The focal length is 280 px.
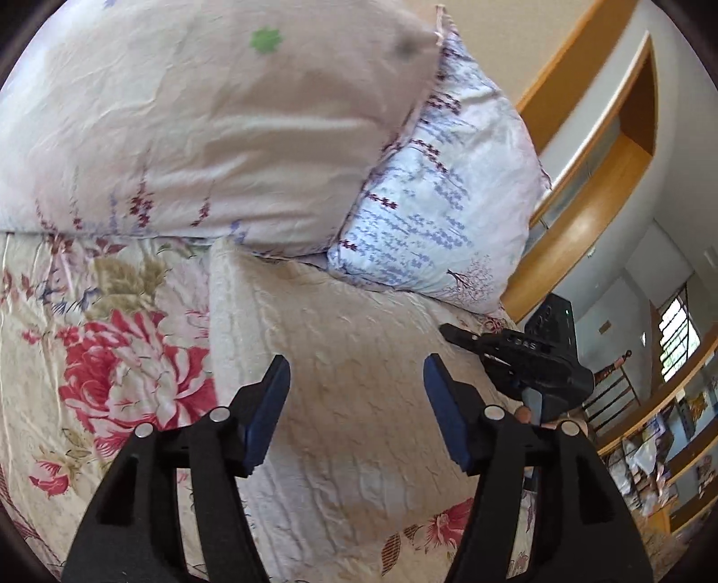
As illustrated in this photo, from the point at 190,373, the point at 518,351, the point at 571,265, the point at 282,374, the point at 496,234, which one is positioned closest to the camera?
the point at 282,374

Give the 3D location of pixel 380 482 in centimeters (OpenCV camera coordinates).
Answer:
(1.3, 11.0, 13.2)

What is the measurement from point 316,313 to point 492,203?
31.9cm

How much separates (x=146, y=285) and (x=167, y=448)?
0.167 m

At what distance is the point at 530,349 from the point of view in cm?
21.1

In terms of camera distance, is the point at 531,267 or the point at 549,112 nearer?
the point at 549,112

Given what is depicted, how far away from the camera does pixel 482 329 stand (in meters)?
0.480

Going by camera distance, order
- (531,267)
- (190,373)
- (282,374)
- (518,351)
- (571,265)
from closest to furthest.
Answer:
(282,374), (190,373), (518,351), (571,265), (531,267)

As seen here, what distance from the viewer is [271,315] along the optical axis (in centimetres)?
18.6

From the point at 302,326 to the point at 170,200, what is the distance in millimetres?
144

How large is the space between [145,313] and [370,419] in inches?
6.95

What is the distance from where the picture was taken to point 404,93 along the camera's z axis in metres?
0.235

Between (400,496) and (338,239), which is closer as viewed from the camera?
(400,496)

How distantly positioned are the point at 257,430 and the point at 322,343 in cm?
11.9

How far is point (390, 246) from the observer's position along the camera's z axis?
1.054 feet

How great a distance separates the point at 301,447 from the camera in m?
0.126

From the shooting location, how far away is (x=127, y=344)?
135 millimetres

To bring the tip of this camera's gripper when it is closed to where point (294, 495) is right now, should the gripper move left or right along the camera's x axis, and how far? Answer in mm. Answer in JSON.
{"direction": "left", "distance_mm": 30}

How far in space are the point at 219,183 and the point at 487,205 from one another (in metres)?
0.351

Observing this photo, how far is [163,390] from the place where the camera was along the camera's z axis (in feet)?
0.438

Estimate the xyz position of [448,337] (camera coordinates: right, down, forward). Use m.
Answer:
(0.093, 0.046, 0.272)

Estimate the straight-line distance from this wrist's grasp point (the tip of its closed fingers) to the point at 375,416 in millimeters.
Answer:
60

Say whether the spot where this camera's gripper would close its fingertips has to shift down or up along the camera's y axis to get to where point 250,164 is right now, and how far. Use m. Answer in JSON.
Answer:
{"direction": "up", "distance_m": 0.135}

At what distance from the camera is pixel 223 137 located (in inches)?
6.09

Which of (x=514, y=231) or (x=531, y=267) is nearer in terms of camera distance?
(x=514, y=231)

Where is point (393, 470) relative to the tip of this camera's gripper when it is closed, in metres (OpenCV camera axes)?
(0.022, 0.073, 0.011)

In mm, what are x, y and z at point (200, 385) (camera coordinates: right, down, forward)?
(-103, 61, 153)
